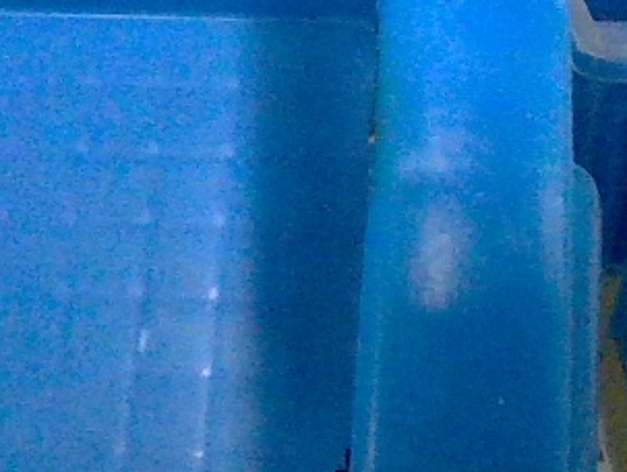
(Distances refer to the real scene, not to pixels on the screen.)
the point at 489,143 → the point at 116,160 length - 7.8 inches
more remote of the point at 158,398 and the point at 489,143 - The point at 158,398
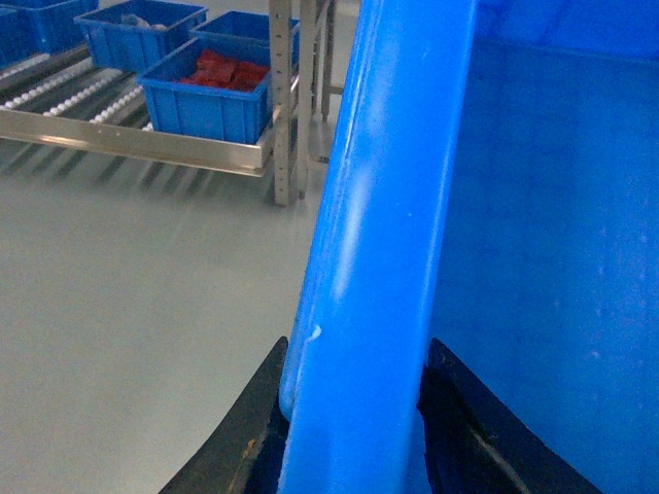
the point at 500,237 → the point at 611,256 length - 2.3 inches
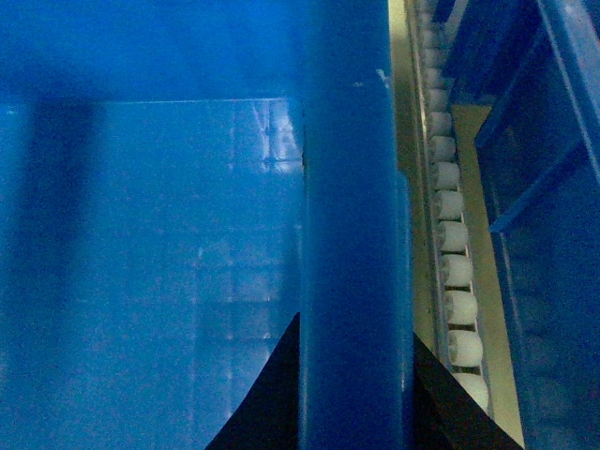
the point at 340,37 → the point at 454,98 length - 15.7 inches
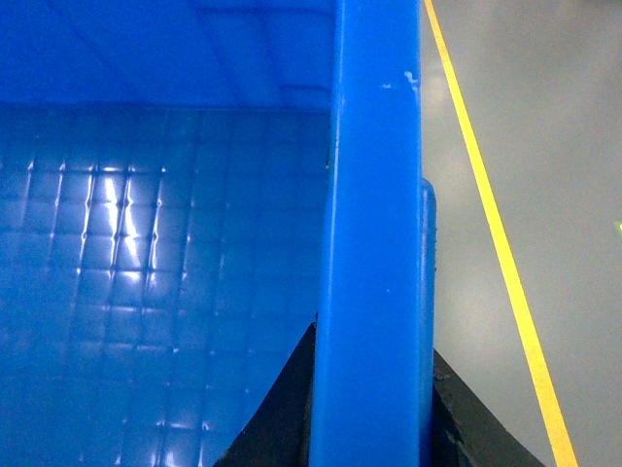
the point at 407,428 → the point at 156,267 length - 8.2 inches
